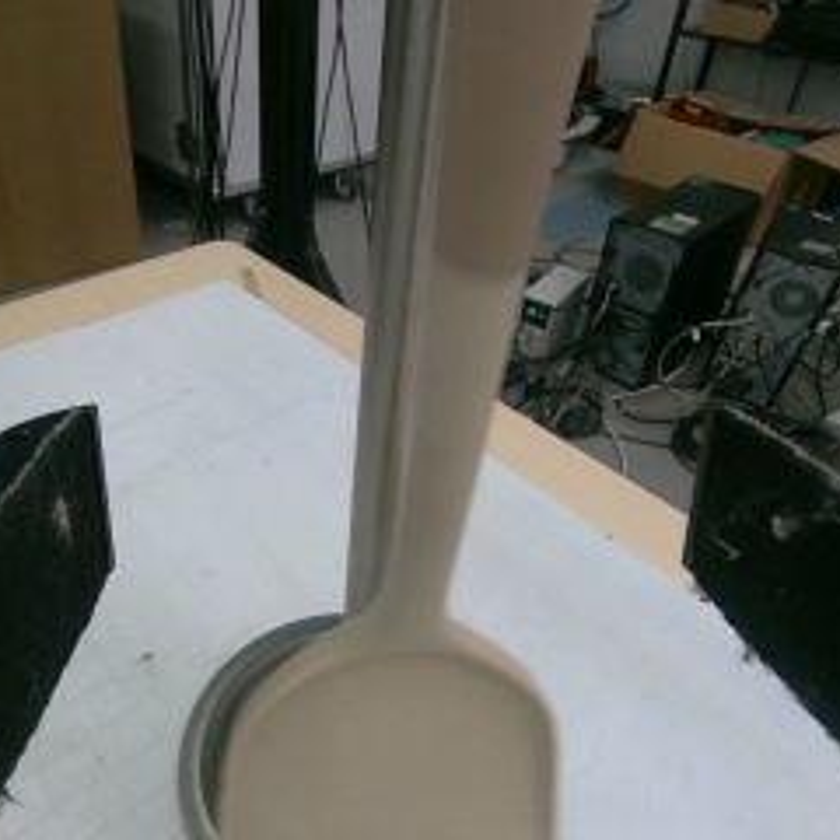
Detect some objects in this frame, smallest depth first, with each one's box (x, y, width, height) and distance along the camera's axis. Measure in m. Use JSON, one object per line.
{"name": "black computer tower", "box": [598, 178, 162, 144], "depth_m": 1.502}
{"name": "black computer tower", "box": [584, 308, 116, 80], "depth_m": 1.641}

